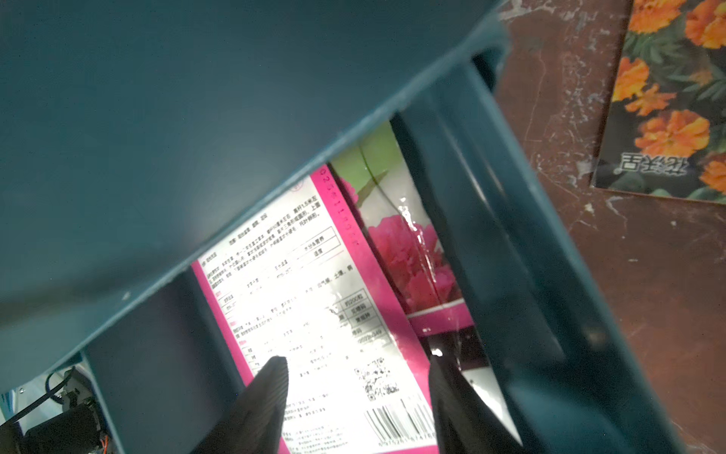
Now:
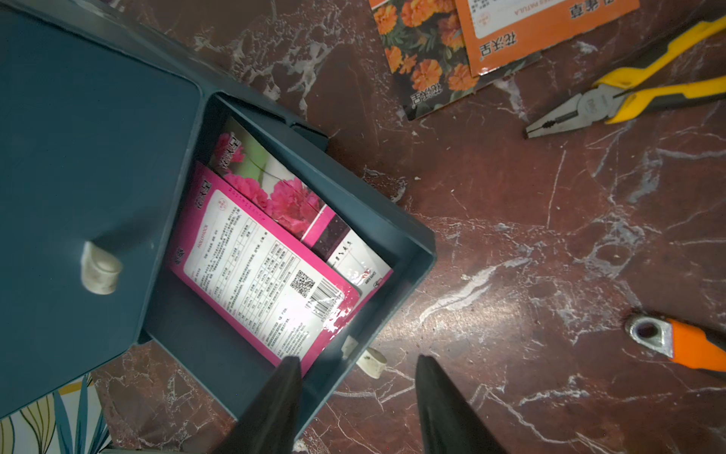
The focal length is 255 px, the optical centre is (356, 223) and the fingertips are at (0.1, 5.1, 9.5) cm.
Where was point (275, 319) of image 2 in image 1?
[301, 395]
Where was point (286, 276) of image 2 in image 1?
[354, 352]
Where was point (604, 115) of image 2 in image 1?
out of view
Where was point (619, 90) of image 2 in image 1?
out of view
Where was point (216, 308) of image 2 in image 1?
[220, 320]
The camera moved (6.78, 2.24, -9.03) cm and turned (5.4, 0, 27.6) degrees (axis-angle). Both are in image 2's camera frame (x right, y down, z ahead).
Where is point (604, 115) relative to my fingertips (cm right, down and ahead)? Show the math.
Same point in image 1: out of view, so can't triangulate
Depth ≈ 18.4 cm
Right of the camera ≈ 18.0 cm
Down from the camera ≈ -7.3 cm
From the fingertips = (right, down, depth) − fingertips = (18.0, -7.3, 18.4) − (0.1, 5.1, 9.5) = (17.9, -12.4, 8.9) cm
Between the fingers? no
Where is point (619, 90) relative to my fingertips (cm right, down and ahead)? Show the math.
Same point in image 1: out of view, so can't triangulate
Depth ≈ 18.0 cm
Right of the camera ≈ 18.6 cm
Down from the camera ≈ -8.8 cm
From the fingertips = (right, down, depth) − fingertips = (18.6, -8.8, 18.0) − (0.1, 5.1, 9.5) = (18.5, -13.9, 8.5) cm
Between the fingers? no
